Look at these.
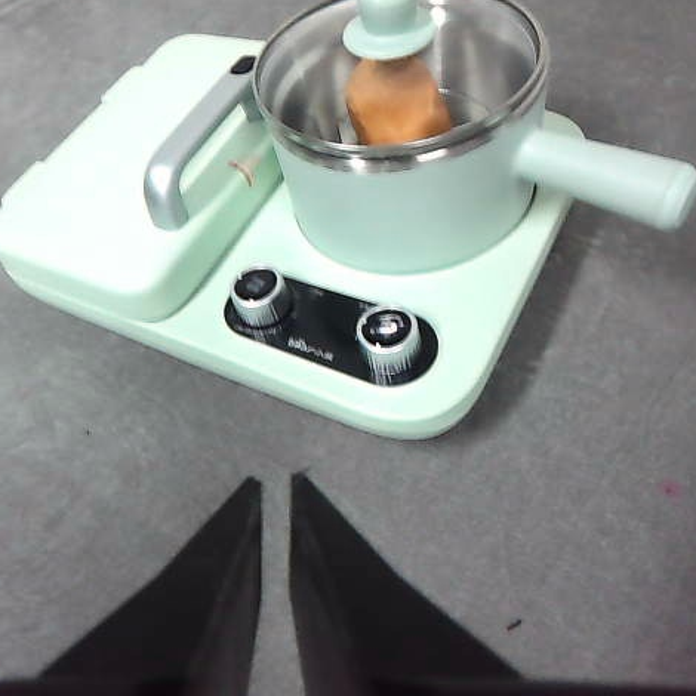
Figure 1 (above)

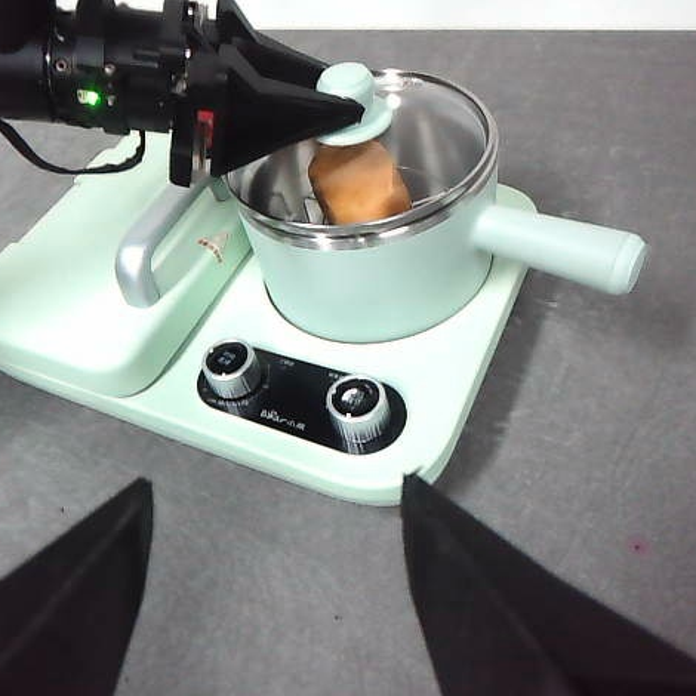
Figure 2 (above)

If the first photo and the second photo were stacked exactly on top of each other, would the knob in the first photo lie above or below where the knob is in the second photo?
Above
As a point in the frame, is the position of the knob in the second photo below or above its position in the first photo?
Below
